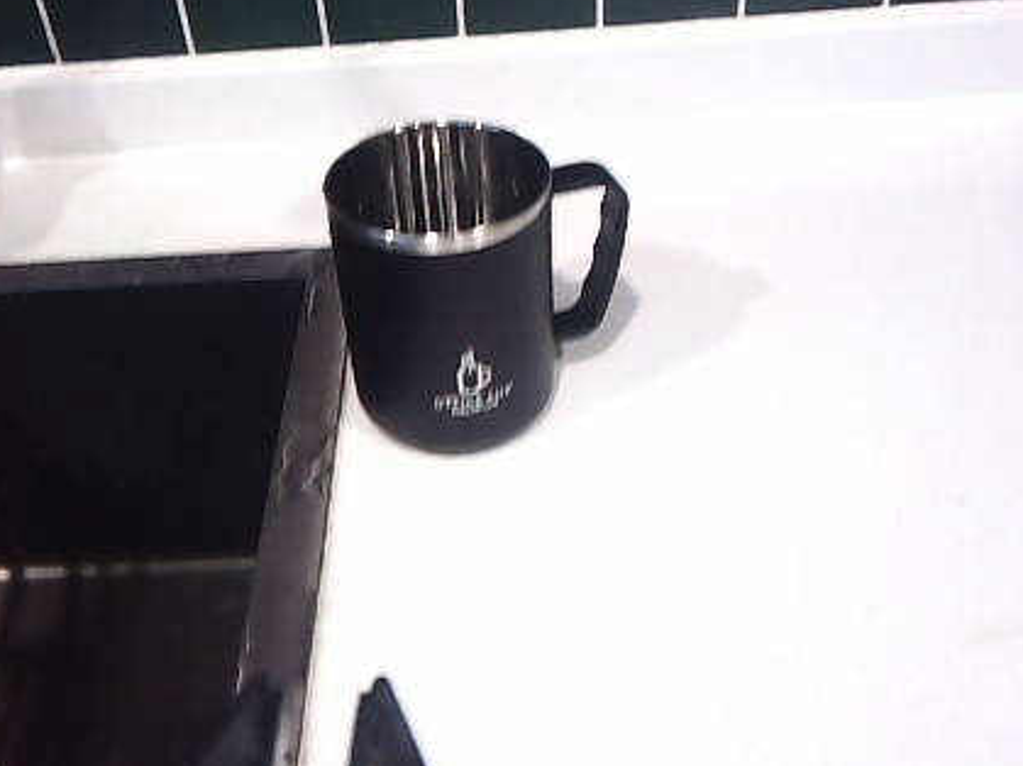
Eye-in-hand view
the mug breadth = 115mm.
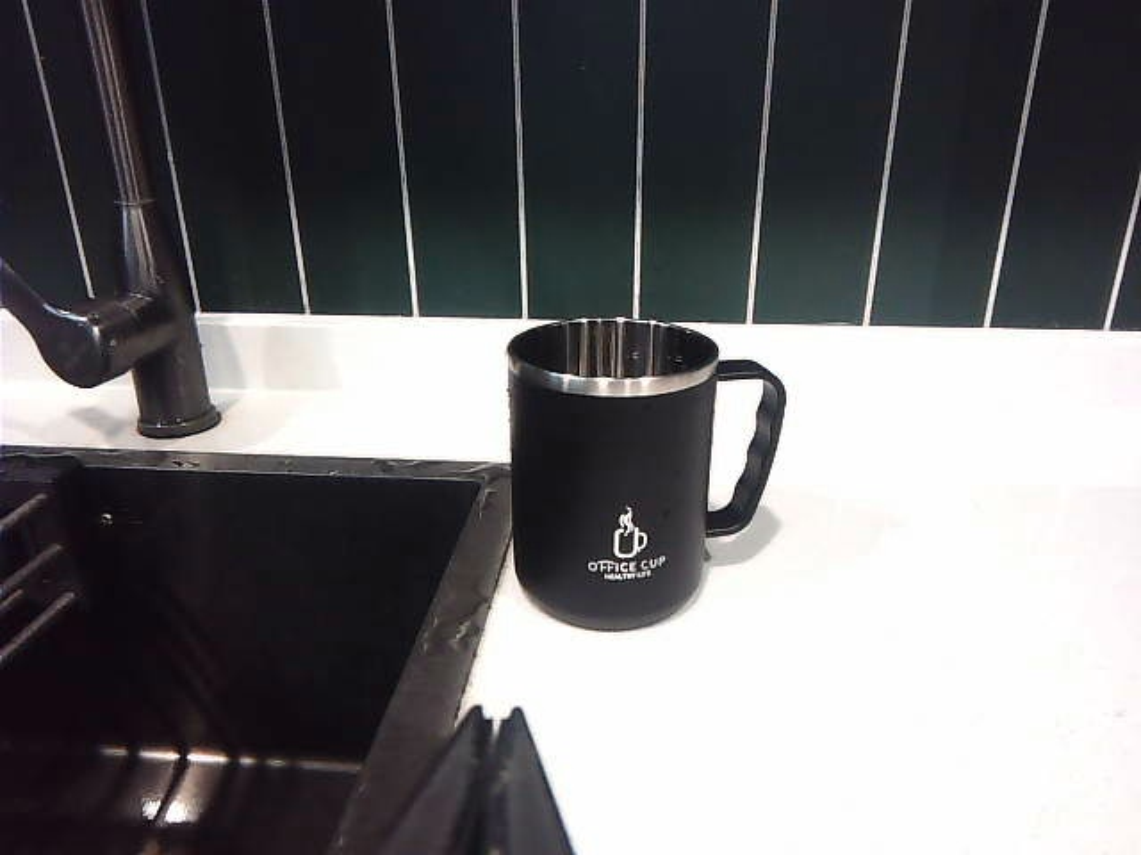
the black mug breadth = 114mm.
